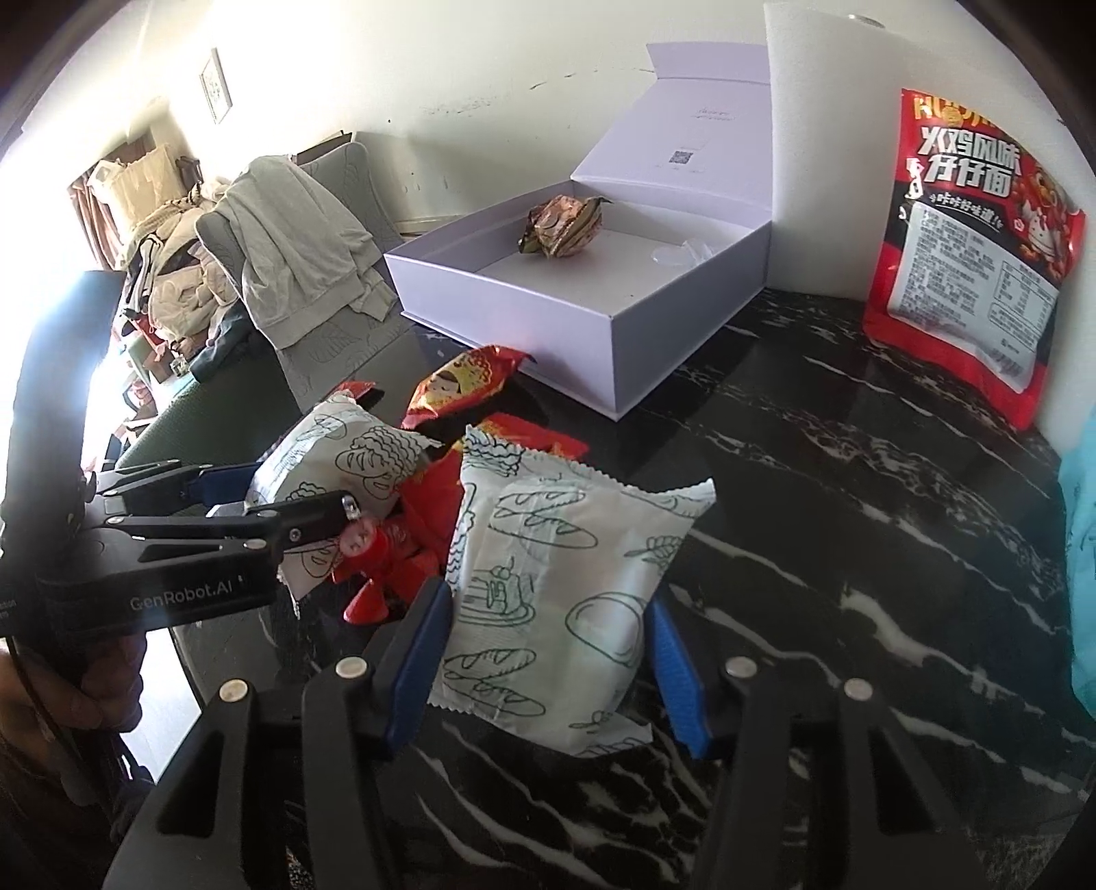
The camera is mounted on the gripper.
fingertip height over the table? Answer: 1.1in
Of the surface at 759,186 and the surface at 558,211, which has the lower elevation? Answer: the surface at 558,211
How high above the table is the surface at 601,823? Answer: 0.0in
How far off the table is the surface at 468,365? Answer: 1.1in
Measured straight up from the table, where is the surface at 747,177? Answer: 3.1in
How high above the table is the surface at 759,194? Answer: 2.7in
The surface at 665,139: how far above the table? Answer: 4.0in
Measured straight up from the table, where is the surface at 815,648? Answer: 0.0in
